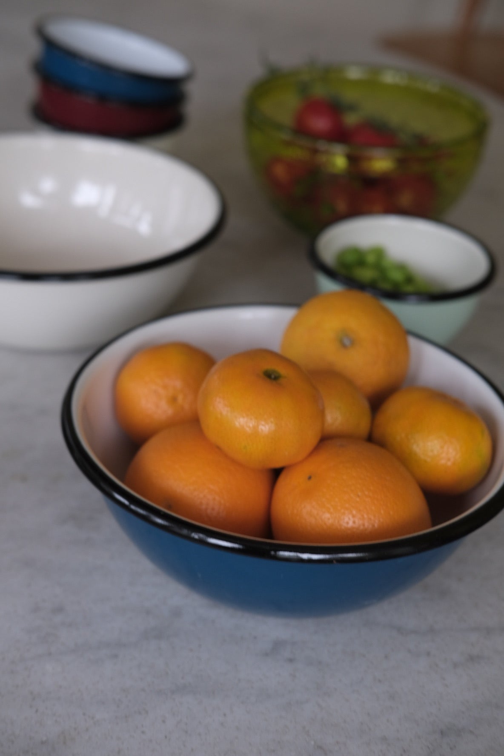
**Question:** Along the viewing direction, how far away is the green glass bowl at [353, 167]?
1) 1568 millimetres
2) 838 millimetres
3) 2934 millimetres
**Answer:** 2

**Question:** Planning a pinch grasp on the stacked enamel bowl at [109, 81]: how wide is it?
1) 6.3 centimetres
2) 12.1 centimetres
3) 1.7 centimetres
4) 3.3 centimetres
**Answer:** 2

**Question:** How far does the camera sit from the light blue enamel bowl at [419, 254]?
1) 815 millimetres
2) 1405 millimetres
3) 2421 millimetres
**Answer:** 1

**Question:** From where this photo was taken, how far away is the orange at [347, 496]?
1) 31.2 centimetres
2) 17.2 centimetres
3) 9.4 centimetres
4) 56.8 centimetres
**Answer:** 4

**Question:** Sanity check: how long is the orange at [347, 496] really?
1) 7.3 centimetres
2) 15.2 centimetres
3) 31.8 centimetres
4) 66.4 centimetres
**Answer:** 1

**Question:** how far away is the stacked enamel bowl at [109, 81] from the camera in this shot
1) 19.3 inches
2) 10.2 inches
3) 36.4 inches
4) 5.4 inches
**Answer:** 3

